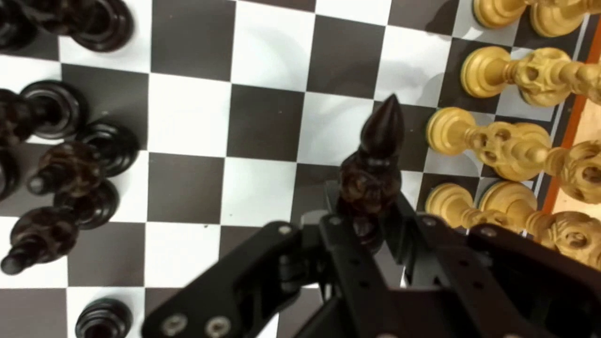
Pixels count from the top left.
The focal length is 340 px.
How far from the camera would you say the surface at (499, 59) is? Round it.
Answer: Approximately 7 inches.
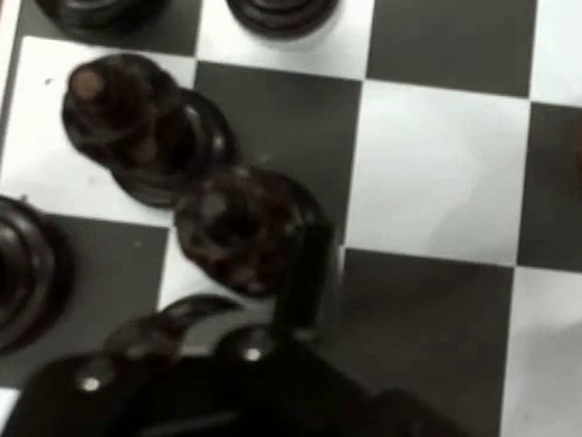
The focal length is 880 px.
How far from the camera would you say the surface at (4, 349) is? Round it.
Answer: Approximately 8 inches.
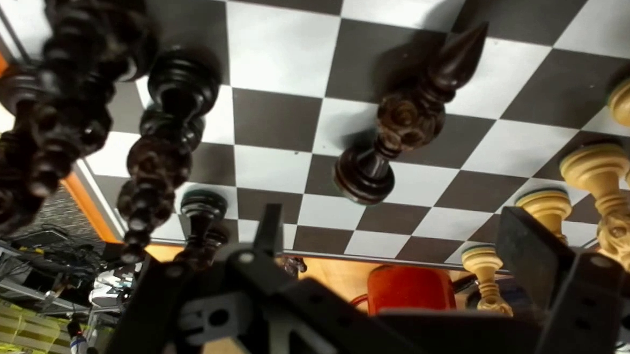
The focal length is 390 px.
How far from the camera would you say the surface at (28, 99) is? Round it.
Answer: Approximately 6 inches.
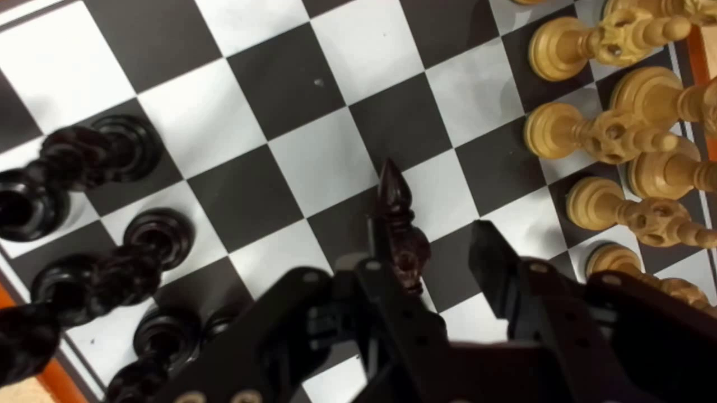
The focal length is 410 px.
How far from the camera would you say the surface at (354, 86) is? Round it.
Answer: Approximately 7 inches.
